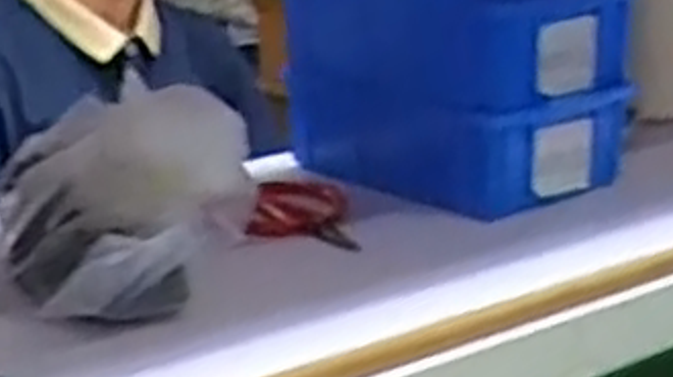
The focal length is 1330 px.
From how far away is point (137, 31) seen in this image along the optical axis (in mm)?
1374

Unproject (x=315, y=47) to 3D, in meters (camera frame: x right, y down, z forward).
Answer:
(-0.013, -0.086, 0.816)

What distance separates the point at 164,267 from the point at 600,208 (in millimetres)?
305

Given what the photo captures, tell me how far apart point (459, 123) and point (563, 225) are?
100mm

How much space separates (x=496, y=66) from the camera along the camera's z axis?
70.7 cm

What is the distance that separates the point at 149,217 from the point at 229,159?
0.182 feet

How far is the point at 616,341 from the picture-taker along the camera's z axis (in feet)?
2.257

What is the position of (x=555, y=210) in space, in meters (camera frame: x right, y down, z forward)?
(0.131, 0.013, 0.788)

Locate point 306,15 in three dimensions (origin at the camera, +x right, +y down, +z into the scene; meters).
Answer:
(-0.018, -0.106, 0.816)

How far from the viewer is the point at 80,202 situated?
63.1cm

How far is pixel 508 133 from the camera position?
726 mm

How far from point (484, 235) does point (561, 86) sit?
0.315 feet

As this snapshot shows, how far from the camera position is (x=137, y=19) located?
137.0cm

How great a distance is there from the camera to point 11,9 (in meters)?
1.292

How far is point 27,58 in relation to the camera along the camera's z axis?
129.5 cm

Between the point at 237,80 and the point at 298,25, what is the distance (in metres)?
0.735

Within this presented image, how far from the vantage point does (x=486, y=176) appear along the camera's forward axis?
2.428 feet

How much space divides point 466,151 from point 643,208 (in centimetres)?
12.2
